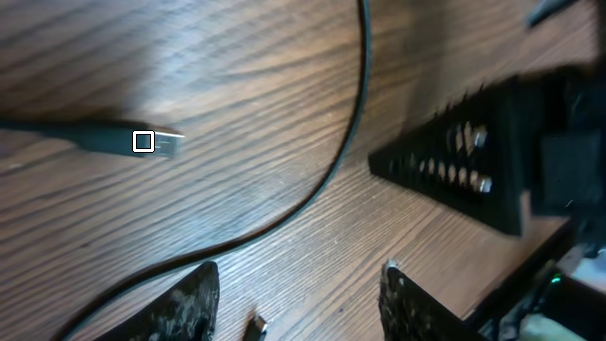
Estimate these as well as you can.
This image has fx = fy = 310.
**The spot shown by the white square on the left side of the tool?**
Yes.

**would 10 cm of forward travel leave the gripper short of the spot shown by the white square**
No.

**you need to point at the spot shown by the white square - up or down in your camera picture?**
Up.

